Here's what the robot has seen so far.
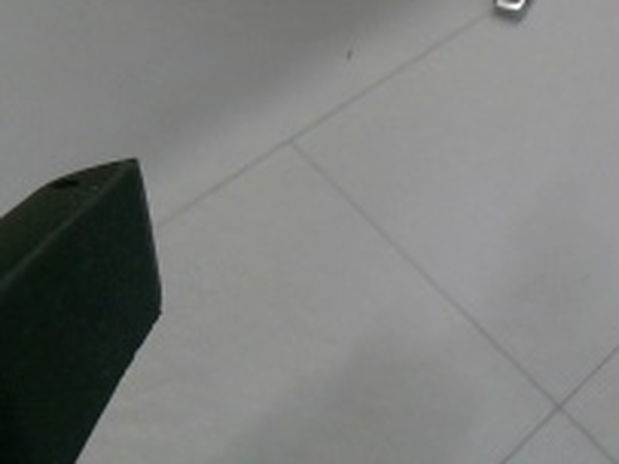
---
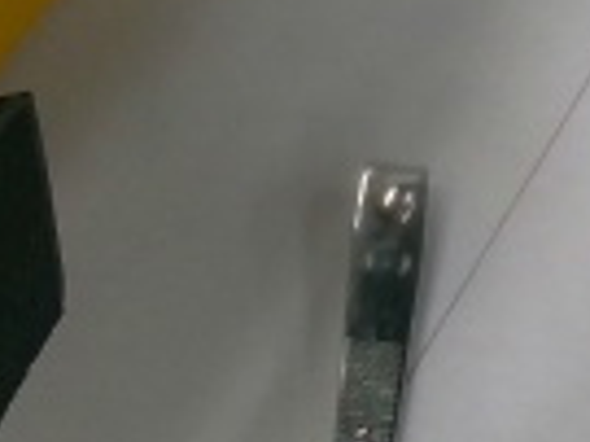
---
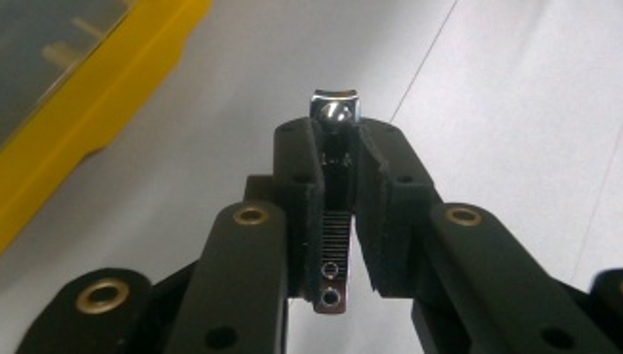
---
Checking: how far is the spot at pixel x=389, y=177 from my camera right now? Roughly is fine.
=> 9cm
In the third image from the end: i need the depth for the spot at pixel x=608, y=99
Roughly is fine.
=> 17cm
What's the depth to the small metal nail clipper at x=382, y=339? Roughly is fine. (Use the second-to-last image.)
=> 16cm
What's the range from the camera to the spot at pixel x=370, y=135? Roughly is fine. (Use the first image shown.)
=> 17cm
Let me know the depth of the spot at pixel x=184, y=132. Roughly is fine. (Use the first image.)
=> 18cm
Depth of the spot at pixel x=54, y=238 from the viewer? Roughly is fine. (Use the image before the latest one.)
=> 10cm
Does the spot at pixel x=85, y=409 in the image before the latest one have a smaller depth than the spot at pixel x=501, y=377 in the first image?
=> No
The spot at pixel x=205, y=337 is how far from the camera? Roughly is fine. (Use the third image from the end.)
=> 15cm
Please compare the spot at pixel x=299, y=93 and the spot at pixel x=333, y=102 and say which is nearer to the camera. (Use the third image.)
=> The spot at pixel x=333, y=102
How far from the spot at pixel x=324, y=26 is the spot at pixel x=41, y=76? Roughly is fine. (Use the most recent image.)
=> 12cm
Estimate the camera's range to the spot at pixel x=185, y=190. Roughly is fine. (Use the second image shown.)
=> 17cm
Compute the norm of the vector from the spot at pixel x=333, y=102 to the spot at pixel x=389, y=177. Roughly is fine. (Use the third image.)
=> 3cm
